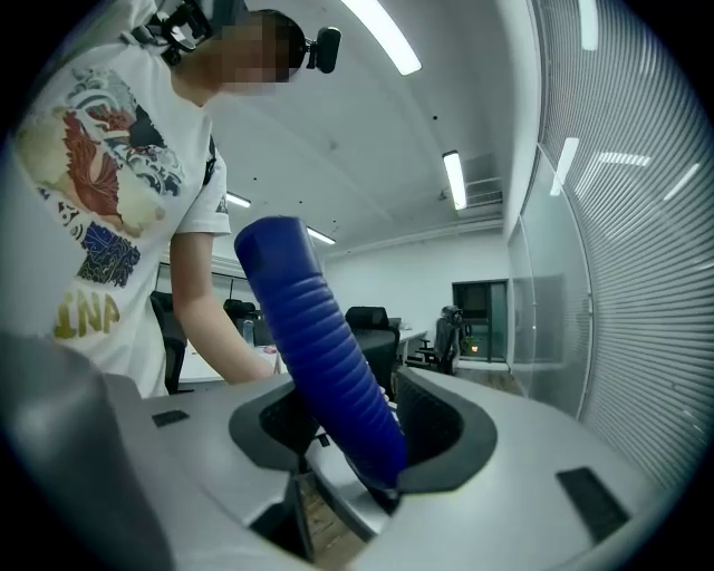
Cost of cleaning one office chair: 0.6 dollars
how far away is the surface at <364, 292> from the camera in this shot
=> Approximately 16.0 ft
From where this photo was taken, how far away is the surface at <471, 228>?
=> Approximately 10.9 ft
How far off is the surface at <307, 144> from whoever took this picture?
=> Approximately 7.3 ft
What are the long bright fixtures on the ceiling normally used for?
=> They are used to light up the room.
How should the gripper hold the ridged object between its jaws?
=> Grip it firmly around the ridged part so it doesn't slip, without squeezing harder than needed.
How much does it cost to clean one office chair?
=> 0.6 dollars
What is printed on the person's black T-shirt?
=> The T-shirt is white, not black; it has a colourful printed design.
